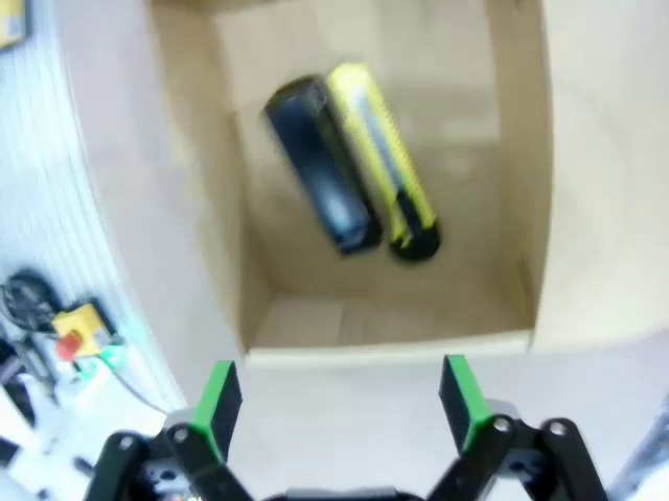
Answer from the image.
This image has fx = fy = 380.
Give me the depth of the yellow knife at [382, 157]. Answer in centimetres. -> 24.2cm
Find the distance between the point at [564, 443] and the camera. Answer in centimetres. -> 8.1cm
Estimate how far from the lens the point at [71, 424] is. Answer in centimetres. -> 46.2cm
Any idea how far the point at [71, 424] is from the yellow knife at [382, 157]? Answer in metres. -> 0.605m
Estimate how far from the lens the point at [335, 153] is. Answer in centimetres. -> 21.0cm
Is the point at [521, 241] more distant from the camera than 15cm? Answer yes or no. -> yes
